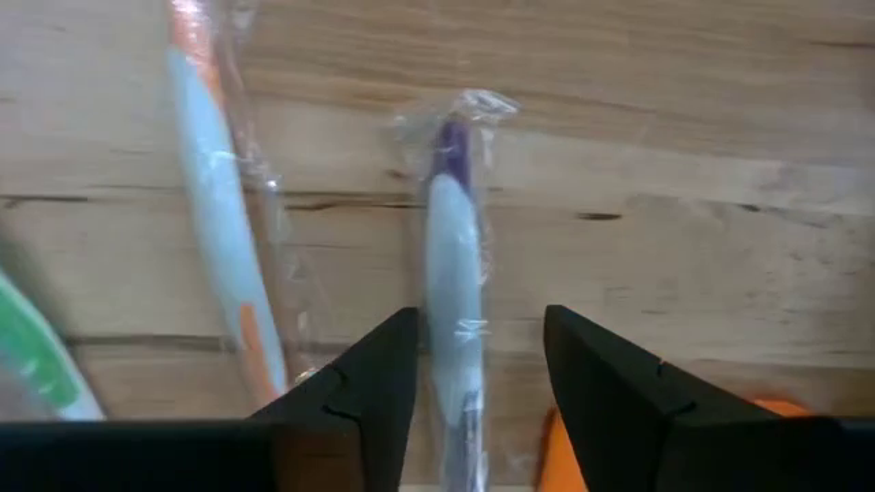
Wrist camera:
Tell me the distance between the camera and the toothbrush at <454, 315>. 10 centimetres
